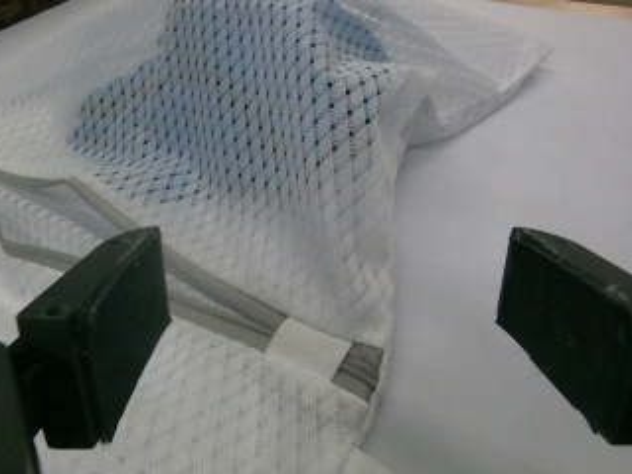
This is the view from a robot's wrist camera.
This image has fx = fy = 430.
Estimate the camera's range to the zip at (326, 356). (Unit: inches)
5.4 inches
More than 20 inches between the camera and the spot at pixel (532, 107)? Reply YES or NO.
NO
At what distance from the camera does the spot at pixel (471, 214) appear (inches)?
7.4 inches
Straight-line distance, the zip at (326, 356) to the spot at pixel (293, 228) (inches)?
2.0 inches
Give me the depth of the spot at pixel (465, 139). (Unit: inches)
8.9 inches
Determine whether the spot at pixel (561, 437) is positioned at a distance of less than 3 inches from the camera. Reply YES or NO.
NO
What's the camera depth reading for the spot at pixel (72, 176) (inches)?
7.9 inches
